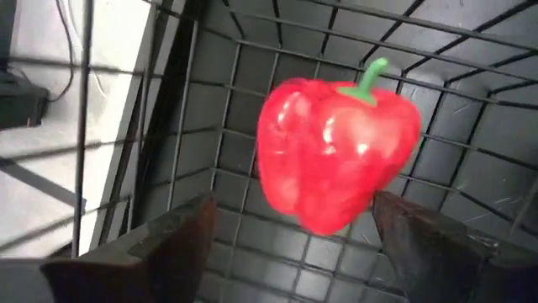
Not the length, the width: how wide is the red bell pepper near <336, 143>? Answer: Approximately 2.8 inches
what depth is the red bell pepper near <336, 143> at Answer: Approximately 3.9 inches
